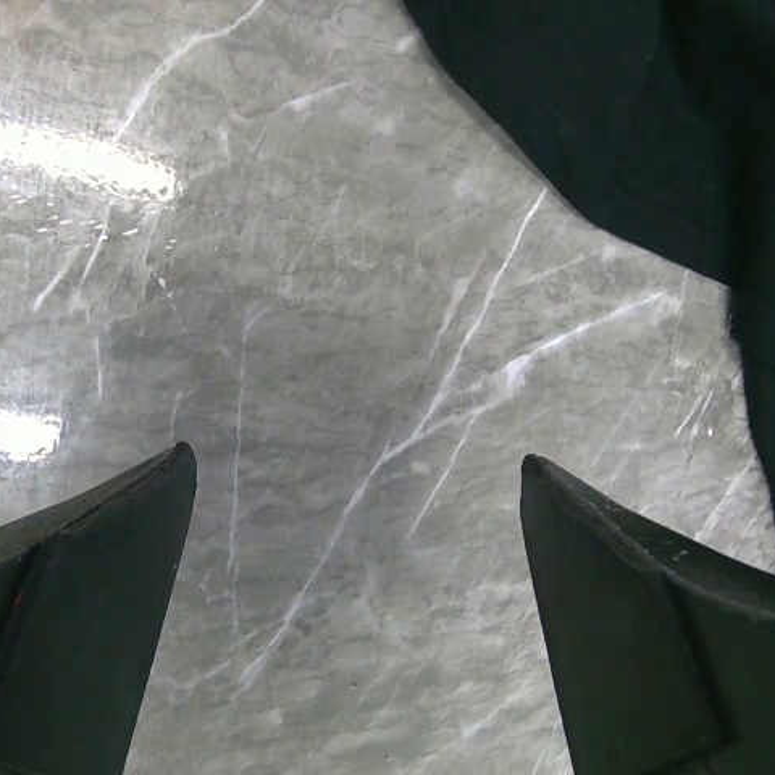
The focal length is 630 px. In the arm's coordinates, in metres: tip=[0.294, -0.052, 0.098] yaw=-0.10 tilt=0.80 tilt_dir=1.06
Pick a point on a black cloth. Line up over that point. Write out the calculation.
Black cloth: pixel (722, 133)
Going straight down, the gripper lands at: (274, 401)
Offset right in the picture ≈ 0.198 m
Offset up in the picture ≈ 0.109 m
Picture right, in the arm's axes = (cos(yaw), sin(yaw)) = (cos(-0.10), sin(-0.10)) = (0.995, -0.100)
Picture up, in the arm's axes = (-sin(yaw), cos(yaw)) = (0.100, 0.995)
Move = offset right · picture right + offset up · picture up = 0.198 · (0.995, -0.100) + 0.109 · (0.100, 0.995) = (0.208, 0.089) m
Target = tip + move = (0.294, -0.052) + (0.208, 0.089) = (0.502, 0.037) m
Distance to move = √(0.208² + 0.089²) = 0.226 m
Lined up before the move (within 0.02 m)? 0.226 ≥ 0.02, so no
